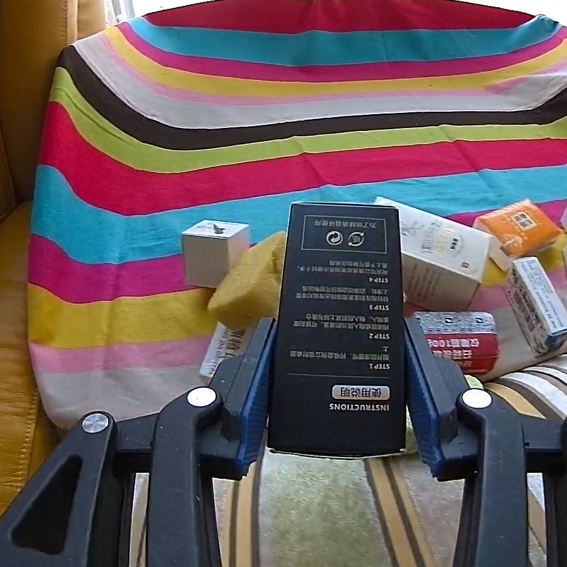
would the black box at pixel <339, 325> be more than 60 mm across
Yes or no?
No
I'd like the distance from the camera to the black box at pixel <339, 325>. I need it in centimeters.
10.4
